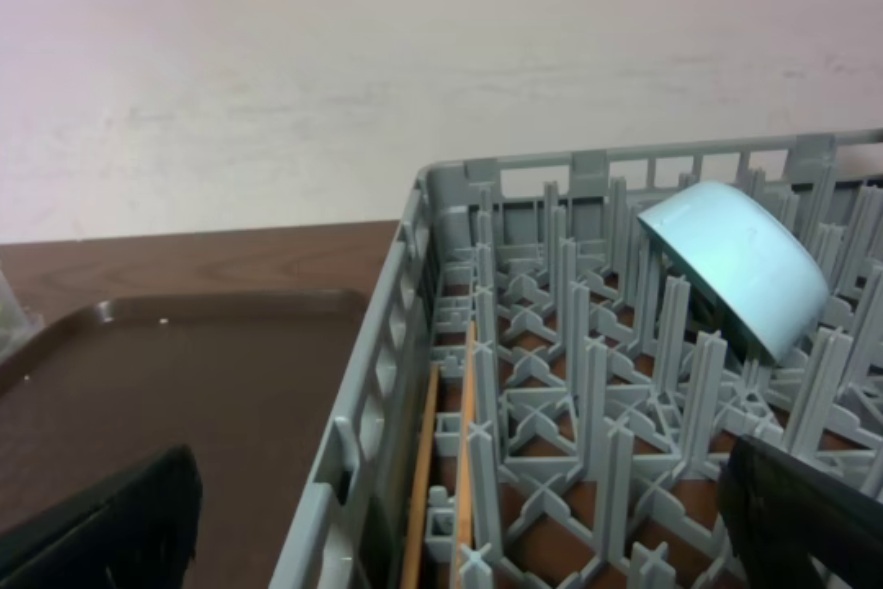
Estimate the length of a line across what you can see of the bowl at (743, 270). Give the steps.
Actual size ≈ 10.1 cm
Edges: (676, 195), (810, 324)
Size in the image = √((810 - 676)² + (324 - 195)²) = 186 px
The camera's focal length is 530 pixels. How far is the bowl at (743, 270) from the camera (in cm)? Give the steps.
Distance = focal length · actual size / size in the image = 530 · 10.1 / 186 = 28.8 cm
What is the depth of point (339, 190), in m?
0.597
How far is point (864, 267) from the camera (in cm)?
40.6
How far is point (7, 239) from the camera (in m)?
0.671
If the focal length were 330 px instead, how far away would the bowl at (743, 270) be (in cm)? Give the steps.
Distance = focal length · actual size / size in the image = 330 · 10.1 / 186 = 17.9 cm
